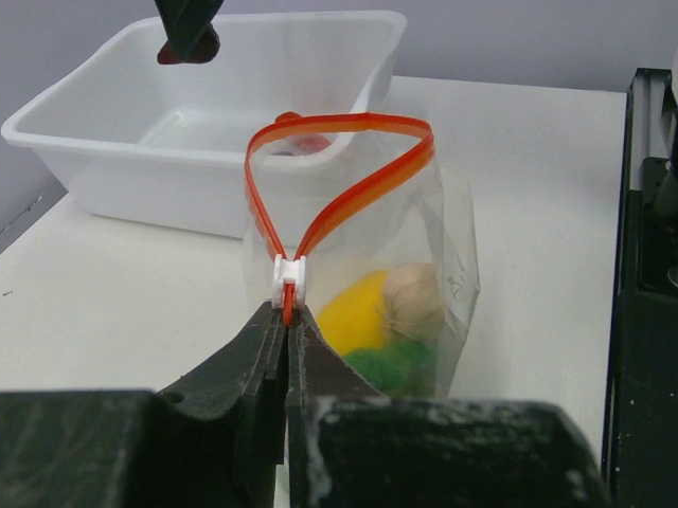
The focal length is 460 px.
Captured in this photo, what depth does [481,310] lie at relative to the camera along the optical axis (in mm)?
444

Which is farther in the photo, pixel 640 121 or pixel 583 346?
pixel 640 121

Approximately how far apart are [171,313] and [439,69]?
1.932ft

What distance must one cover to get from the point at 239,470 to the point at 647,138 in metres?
0.67

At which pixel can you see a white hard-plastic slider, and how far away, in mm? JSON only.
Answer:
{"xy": [290, 273], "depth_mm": 137}

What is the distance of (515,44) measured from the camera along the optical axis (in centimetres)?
71.2

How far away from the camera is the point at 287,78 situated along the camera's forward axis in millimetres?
657

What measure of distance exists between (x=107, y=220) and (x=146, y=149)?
0.684 feet

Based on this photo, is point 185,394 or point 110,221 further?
point 110,221

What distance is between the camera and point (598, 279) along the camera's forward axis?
1.495ft

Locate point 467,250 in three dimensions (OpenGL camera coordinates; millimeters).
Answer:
(127, 4, -469)

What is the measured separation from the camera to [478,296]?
452 millimetres

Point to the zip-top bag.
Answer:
(447, 234)

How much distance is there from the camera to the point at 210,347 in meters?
0.44

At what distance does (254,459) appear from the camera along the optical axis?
0.253 feet

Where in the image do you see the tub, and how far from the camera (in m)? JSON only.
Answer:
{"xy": [113, 180], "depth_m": 0.495}

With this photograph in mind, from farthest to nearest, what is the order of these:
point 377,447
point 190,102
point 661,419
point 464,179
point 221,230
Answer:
point 190,102
point 464,179
point 221,230
point 661,419
point 377,447

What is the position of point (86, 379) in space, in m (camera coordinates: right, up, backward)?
(-0.250, -0.124, -0.432)

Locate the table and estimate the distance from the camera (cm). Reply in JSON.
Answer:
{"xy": [60, 307], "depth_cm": 49.6}

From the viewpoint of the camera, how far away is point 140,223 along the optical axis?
22.65 inches
